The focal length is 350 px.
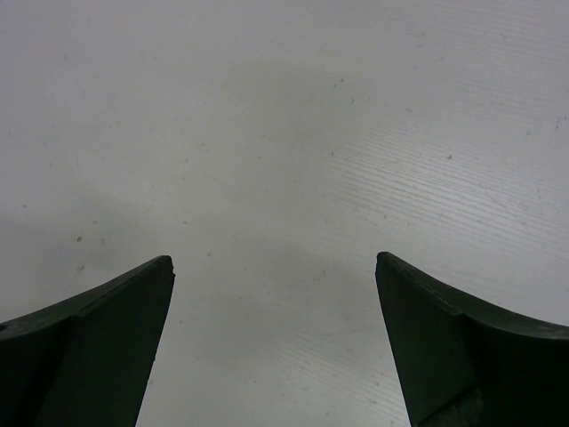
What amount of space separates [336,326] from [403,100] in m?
0.181

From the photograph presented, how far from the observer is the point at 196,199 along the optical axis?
0.299 m

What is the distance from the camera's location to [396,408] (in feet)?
0.859

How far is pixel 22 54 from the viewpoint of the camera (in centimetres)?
34.1

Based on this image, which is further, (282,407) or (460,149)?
(282,407)

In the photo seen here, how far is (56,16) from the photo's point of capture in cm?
33.4

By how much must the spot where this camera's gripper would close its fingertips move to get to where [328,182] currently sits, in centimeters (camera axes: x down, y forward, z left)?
(-4.5, 12.8, -3.8)

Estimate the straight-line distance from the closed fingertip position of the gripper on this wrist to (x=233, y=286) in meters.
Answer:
0.151

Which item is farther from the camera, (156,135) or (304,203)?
(156,135)

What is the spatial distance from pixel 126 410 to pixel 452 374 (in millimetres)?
92

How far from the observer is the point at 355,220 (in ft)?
0.893

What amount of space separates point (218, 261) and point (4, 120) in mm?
262

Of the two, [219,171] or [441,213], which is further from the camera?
[219,171]

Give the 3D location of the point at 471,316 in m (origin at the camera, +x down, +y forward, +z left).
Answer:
(0.023, 0.080, -0.042)

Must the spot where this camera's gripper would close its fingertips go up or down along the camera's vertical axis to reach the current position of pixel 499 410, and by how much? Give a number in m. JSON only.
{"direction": "down", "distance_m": 0.018}

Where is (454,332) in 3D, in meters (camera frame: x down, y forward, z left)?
(0.027, 0.080, -0.038)

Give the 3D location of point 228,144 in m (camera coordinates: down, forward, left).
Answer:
(-0.060, 0.295, 0.049)

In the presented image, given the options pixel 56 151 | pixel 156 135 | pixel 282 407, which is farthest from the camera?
pixel 56 151

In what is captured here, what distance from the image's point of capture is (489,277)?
25.2 cm

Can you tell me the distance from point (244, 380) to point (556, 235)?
257mm

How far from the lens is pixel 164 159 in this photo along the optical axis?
30.6 centimetres

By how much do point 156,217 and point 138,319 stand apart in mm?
207

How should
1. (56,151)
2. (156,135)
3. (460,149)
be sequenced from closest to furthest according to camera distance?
(460,149)
(156,135)
(56,151)

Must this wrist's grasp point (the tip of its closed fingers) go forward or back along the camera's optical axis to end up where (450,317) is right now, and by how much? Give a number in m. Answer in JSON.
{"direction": "back", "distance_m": 0.067}

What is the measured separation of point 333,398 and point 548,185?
0.223m

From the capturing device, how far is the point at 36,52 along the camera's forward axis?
338 millimetres

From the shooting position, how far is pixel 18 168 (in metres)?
0.338
